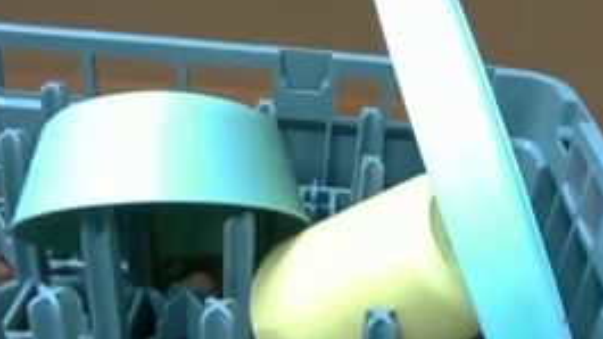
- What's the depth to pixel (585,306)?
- Depth: 320 mm.
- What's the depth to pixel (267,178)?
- Depth: 288 mm.
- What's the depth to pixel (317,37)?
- Depth: 594 mm.
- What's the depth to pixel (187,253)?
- Depth: 365 mm.
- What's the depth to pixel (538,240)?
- Depth: 188 mm.
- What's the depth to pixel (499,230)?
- Depth: 182 mm.
